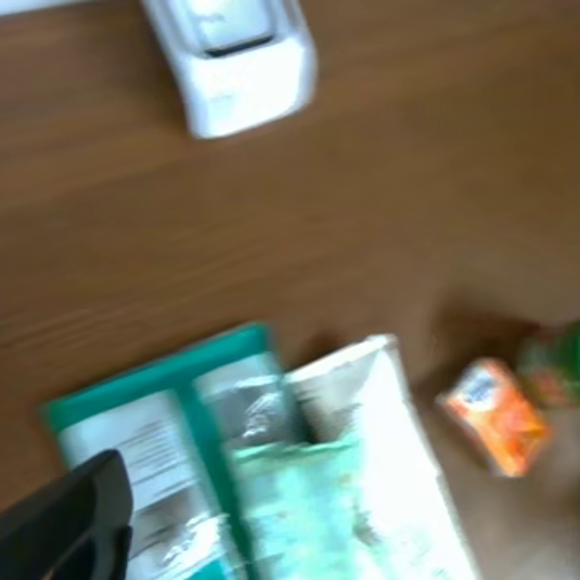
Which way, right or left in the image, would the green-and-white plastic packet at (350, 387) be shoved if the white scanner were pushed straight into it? Right.
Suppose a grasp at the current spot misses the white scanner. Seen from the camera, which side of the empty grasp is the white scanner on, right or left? Left.
